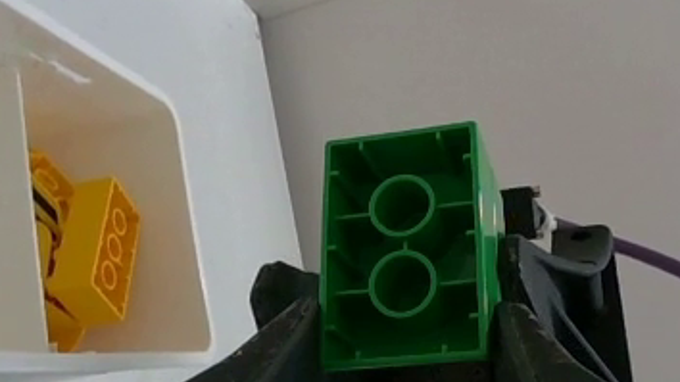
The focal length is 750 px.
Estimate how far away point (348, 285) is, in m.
0.157
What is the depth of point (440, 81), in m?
0.894
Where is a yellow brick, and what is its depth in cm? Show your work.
Pixel: (95, 258)
Edges: (81, 324), (108, 178)
Size in the image = sqrt((108 - 81)^2 + (324 - 178)^2) = 148 px
Real size: about 6.9 cm
Depth = focal length * real size / size in the image = 750 * 6.9 / 148 = 35.0 cm
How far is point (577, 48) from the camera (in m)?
0.874
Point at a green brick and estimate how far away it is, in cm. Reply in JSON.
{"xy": [412, 196], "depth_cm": 16.0}
